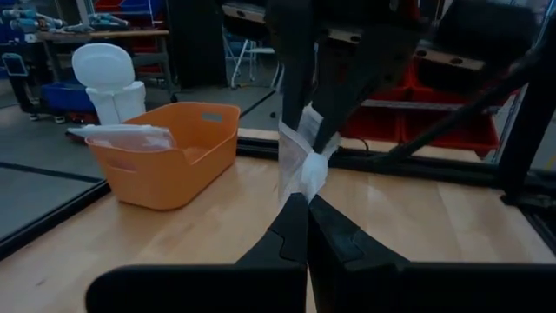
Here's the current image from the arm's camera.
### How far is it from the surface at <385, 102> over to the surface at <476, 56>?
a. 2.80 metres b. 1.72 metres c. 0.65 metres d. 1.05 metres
b

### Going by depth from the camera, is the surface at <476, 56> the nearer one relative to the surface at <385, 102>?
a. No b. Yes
b

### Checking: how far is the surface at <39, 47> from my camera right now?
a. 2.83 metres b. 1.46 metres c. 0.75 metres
a

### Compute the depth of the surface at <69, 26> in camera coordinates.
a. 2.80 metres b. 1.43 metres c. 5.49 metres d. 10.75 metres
a

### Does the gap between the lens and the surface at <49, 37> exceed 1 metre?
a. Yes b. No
a

